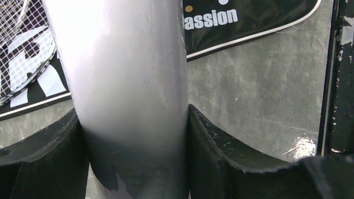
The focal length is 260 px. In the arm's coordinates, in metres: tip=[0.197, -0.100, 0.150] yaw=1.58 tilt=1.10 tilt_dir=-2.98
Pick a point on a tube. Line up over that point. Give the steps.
Tube: at (115, 41)
Going straight down, the gripper lands at: (141, 108)
Gap right in the image ≈ 0.012 m, after correcting for the viewing angle (in raw pixels, the point is left of the landing spot)
Gap up in the image ≈ 0.019 m
Image right, in the arm's axes = (cos(yaw), sin(yaw)) = (cos(1.58), sin(1.58)) = (-0.009, 1.000)
Image up, in the arm's axes = (-sin(yaw), cos(yaw)) = (-1.000, -0.009)
Move = gap right * image right + gap up * image up = 0.012 * (-0.009, 1.000) + 0.019 * (-1.000, -0.009) = (-0.019, 0.012) m
Target = tip + move = (0.197, -0.100) + (-0.019, 0.012) = (0.178, -0.088) m
Distance to move = sqrt((-0.019)^2 + 0.012^2) = 0.022 m
Lined up before moving (within 0.02 m)? 0.022 >= 0.02, so no
